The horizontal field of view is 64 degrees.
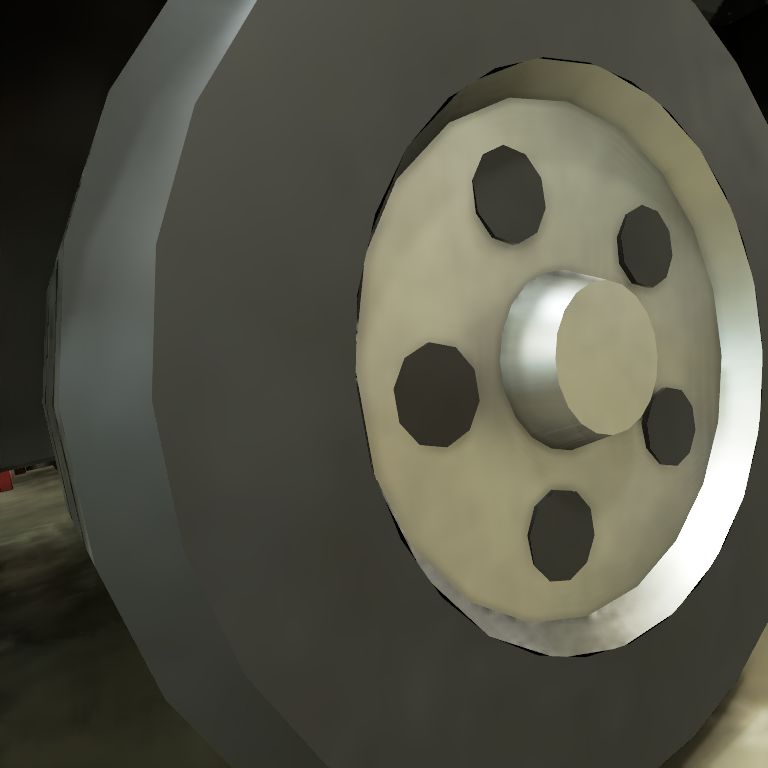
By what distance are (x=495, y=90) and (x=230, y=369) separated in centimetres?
27.4

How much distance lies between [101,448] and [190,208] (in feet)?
0.402

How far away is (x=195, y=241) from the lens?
0.292m

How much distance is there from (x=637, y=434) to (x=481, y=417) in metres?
0.176

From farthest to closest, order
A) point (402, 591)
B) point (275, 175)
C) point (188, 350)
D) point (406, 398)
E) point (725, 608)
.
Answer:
point (725, 608) > point (406, 398) > point (402, 591) > point (275, 175) > point (188, 350)

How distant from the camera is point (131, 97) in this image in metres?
0.302

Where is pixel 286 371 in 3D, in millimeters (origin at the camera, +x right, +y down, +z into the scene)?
(-51, -7, 316)

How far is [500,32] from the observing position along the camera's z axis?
39.8 centimetres

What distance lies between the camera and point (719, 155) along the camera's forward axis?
0.531m

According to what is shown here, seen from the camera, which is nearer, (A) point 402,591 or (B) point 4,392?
(A) point 402,591

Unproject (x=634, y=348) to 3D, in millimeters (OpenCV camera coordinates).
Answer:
(192, -27, 465)

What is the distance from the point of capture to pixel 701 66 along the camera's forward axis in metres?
0.519

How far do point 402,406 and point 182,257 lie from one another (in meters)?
0.166

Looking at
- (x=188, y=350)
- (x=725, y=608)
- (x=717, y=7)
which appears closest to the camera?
(x=188, y=350)

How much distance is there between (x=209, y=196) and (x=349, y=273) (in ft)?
0.272

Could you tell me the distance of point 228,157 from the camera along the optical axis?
0.302 metres

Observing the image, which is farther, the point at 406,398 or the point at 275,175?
the point at 406,398

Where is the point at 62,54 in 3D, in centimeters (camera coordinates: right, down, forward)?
(-27.2, -27.9, 51.4)

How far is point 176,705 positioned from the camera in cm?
31.6

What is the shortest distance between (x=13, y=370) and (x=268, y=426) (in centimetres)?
30.3

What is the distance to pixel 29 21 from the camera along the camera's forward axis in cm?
50.1

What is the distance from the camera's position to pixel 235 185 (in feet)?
0.995
